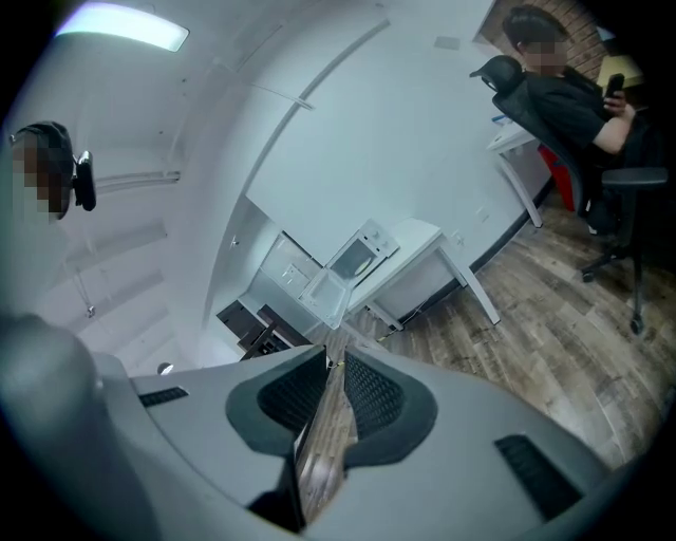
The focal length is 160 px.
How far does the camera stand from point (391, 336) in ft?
5.460

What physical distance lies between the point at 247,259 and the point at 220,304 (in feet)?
5.399

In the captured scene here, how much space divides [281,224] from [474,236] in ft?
5.952

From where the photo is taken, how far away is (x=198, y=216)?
1732mm

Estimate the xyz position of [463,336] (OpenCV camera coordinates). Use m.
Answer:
(0.921, 0.481, 0.940)

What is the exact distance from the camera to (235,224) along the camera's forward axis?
1778 millimetres

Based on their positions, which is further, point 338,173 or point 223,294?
point 223,294

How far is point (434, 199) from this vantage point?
1.114 m

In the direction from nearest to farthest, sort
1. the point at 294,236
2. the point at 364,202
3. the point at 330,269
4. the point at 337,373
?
the point at 330,269, the point at 364,202, the point at 294,236, the point at 337,373

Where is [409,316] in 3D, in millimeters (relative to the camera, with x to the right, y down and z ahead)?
(765, 485, 1571)

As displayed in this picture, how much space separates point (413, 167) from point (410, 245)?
2.405 ft

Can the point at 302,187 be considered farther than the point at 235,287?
No

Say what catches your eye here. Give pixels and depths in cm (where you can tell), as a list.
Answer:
- ceiling lamp (115, 23)
- white table (413, 237): 88.4 cm
- microwave (363, 254): 105.8 cm

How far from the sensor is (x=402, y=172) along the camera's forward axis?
1.097 meters

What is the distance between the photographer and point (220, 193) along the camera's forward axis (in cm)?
152.0

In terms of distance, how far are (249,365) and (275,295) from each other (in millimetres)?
5075

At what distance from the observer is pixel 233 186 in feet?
4.739

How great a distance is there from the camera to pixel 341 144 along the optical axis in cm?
111.2
